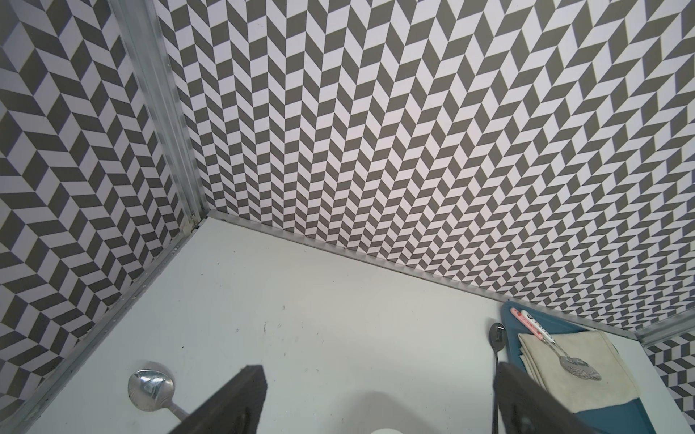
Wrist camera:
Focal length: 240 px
| the silver spoon at (150, 384) separation from fingertips | 389 millimetres |
